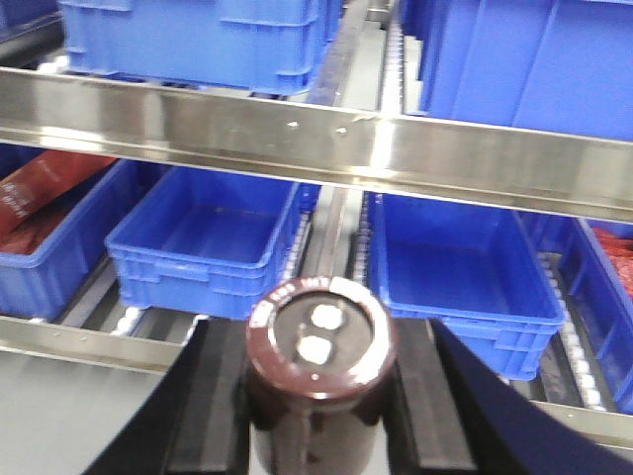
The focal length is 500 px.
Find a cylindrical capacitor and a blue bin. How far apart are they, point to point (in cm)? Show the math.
Cylindrical capacitor: at (319, 333), depth ≈ 9.8 cm
Blue bin: at (203, 246), depth ≈ 154.0 cm
Gap across the image ≈ 34.5 cm
Depth gap = 154.0 - 9.8 = 144.2 cm
Straight-line distance = √(gap across the image² + depth gap²) = √(34.5² + 144.2²) = 148.3 cm
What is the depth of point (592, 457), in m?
0.074
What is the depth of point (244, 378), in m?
0.095
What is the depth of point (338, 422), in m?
0.093
